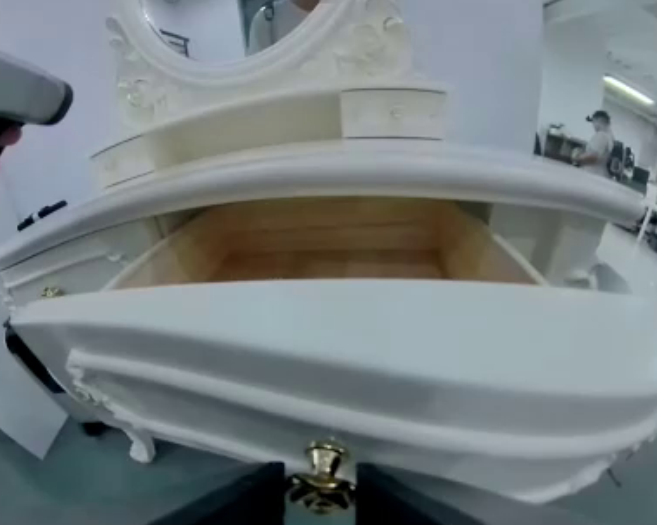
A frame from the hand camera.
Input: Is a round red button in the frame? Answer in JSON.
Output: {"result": false}
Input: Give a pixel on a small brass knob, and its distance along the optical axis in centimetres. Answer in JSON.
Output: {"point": [321, 477], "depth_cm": 7.9}
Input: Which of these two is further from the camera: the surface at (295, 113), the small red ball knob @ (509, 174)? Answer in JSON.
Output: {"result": null}
